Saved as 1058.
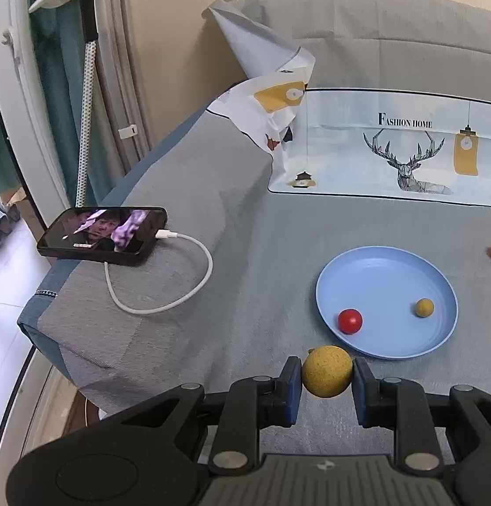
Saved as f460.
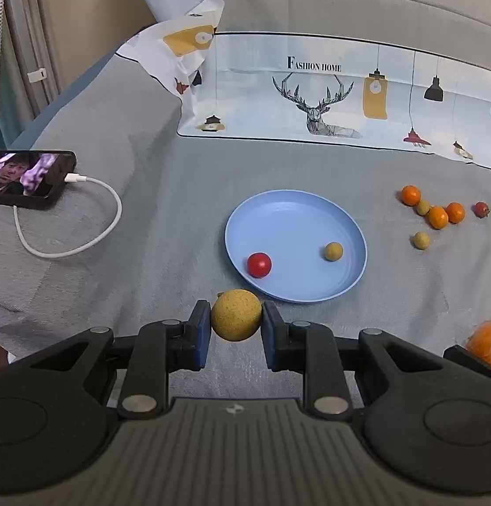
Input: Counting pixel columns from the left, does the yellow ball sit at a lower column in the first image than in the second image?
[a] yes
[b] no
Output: b
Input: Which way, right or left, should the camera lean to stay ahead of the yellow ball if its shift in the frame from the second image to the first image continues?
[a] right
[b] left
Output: a
